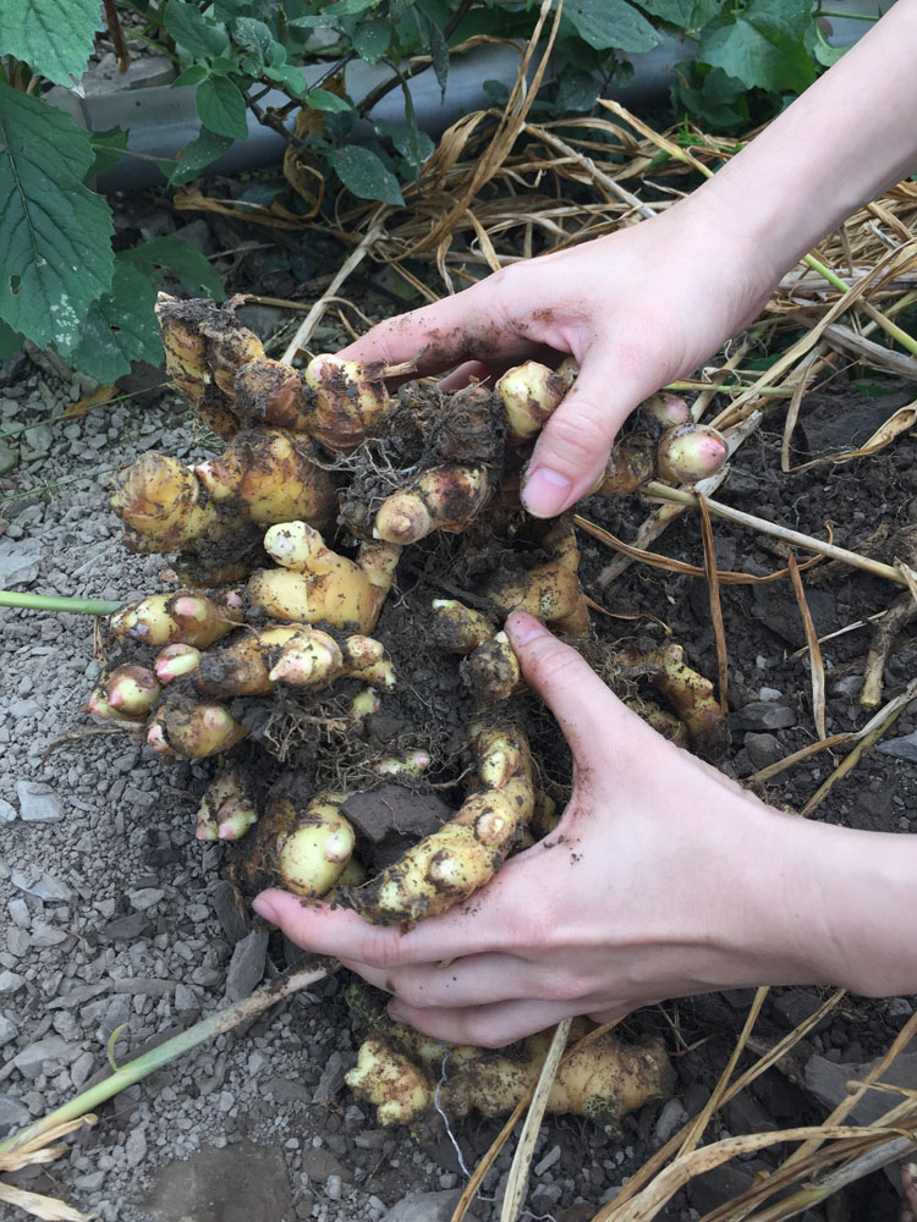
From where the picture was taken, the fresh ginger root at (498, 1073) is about 0.561 meters away.
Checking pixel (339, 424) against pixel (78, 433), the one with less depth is pixel (339, 424).
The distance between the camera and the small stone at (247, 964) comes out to 0.586 meters.
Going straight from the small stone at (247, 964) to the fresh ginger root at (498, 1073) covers 0.108 meters.
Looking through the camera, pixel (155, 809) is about 0.630 meters away.
